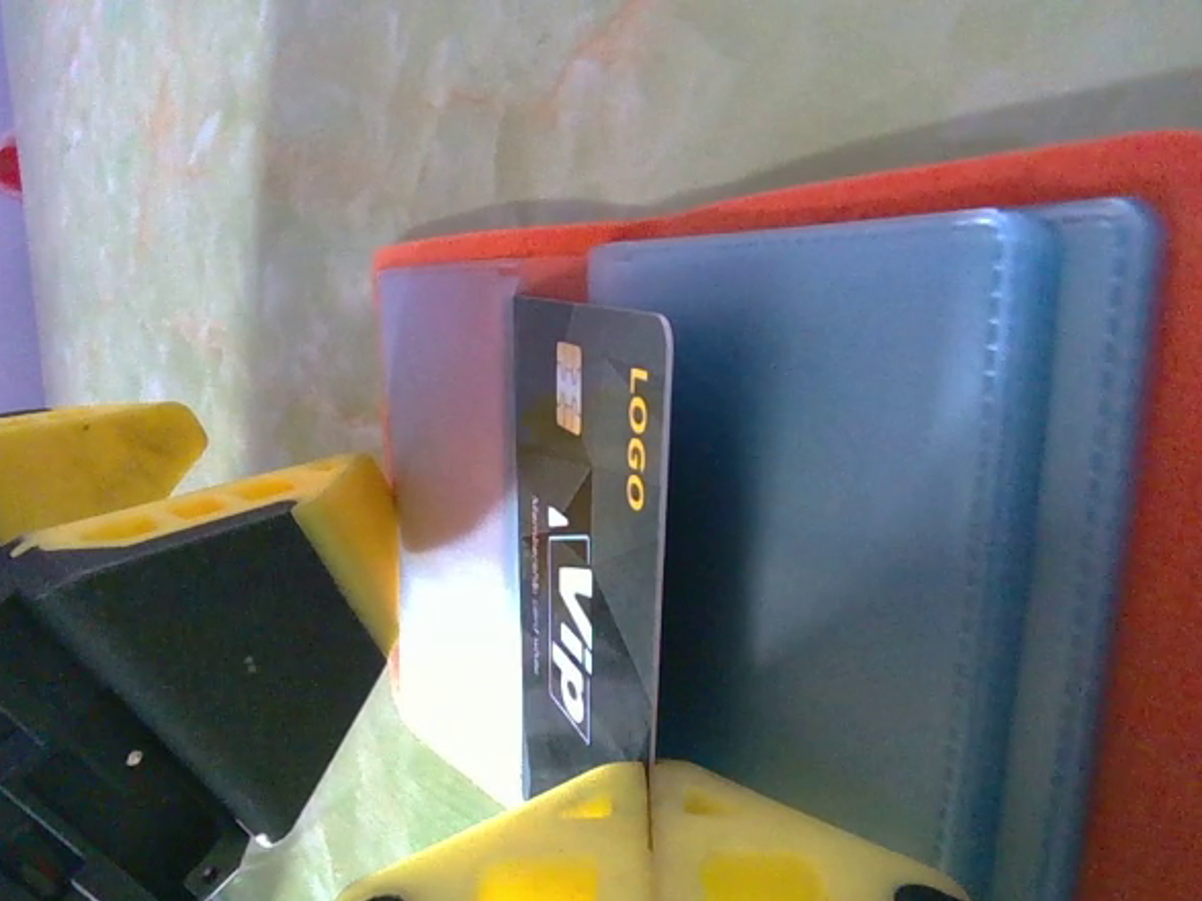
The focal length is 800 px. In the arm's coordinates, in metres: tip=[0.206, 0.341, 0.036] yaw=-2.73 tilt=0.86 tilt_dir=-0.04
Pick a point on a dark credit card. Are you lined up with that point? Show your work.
Dark credit card: at (594, 367)
Spot straight below the gripper: (721, 769)
Offset right in the image ~ -0.013 m
Offset up in the image ~ 0.051 m
Image right, in the arm's axes = (cos(yaw), sin(yaw)) = (cos(-2.73), sin(-2.73)) = (-0.916, -0.400)
Image up, in the arm's axes = (-sin(yaw), cos(yaw)) = (0.400, -0.916)
Move = offset right * image right + offset up * image up = -0.013 * (-0.916, -0.400) + 0.051 * (0.400, -0.916) = (0.032, -0.042) m
Goal = tip + move = (0.206, 0.341) + (0.032, -0.042) = (0.238, 0.299) m
Length of the move = sqrt(0.032**2 + (-0.042)**2) = 0.053 m
Lined up (within 0.02 m)? 0.053 >= 0.02, so no
